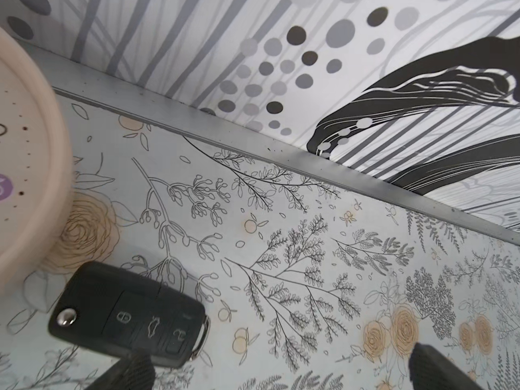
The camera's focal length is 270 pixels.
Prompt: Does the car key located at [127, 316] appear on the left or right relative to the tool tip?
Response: From what I can see, left.

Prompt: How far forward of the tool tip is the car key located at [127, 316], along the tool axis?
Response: The car key located at [127, 316]: 3.0 cm.

